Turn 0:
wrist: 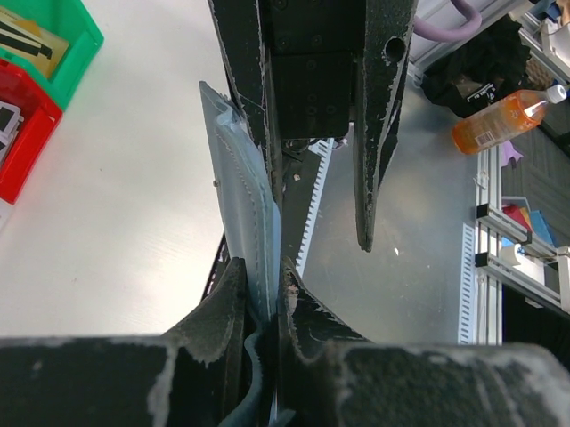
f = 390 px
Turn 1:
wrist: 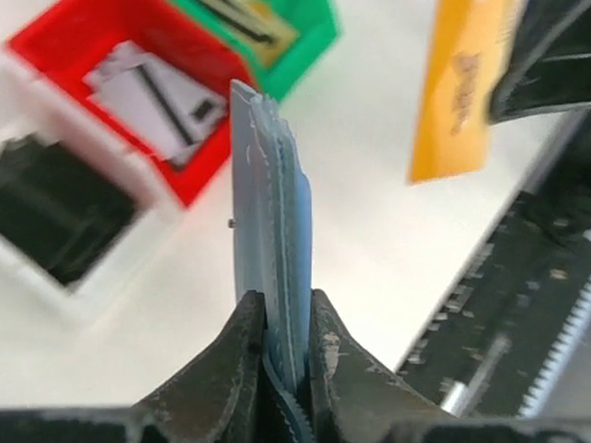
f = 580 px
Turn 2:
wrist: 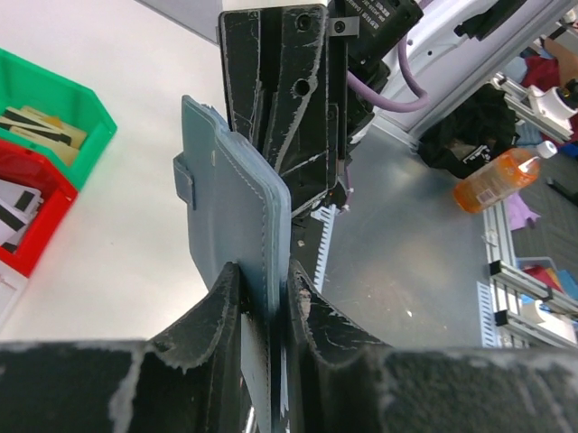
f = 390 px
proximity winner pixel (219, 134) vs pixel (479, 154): Pixel (219, 134)
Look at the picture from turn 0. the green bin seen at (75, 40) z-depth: 466mm
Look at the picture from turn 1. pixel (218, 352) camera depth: 100mm
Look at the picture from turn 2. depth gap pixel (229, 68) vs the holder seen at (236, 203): 59mm
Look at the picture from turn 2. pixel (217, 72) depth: 732mm
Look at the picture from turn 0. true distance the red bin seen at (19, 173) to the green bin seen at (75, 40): 196mm
